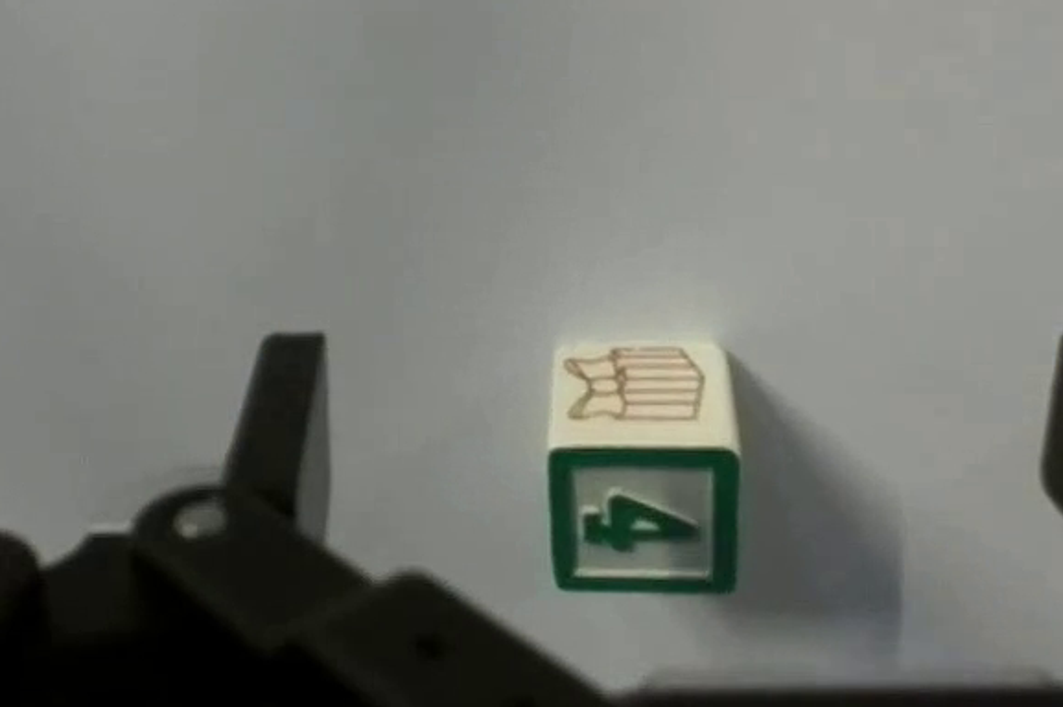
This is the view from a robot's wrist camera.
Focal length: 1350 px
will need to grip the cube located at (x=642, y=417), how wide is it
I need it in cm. About 2.8 cm
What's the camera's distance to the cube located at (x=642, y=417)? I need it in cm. About 21.0 cm
